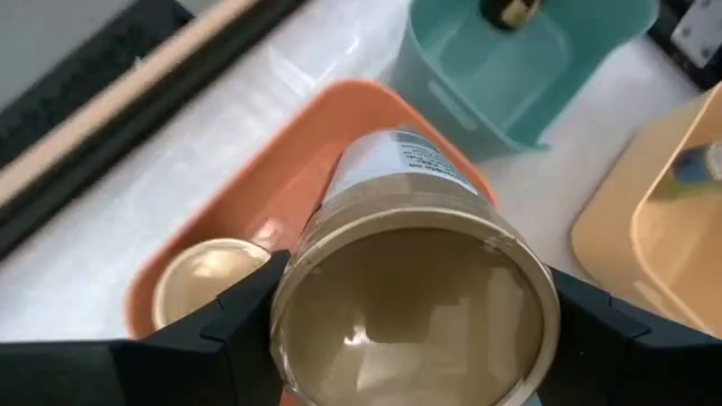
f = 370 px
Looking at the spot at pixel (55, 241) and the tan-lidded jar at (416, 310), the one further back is the spot at pixel (55, 241).
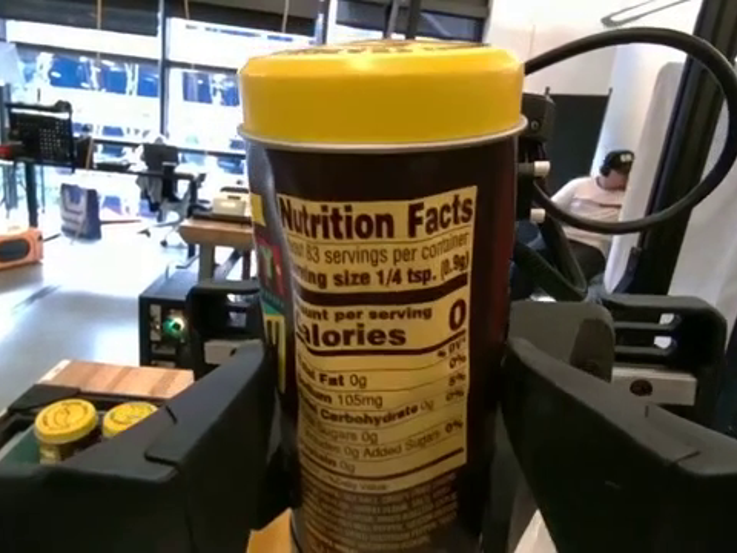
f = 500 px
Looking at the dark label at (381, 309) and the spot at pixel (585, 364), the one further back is the spot at pixel (585, 364).
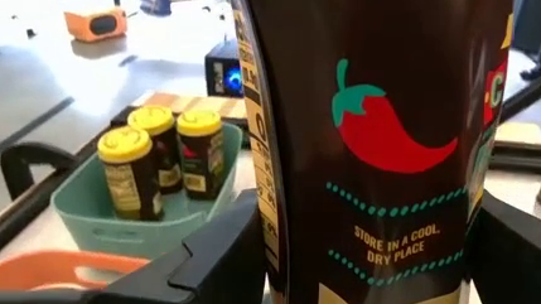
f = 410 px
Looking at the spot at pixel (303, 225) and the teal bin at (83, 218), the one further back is the teal bin at (83, 218).
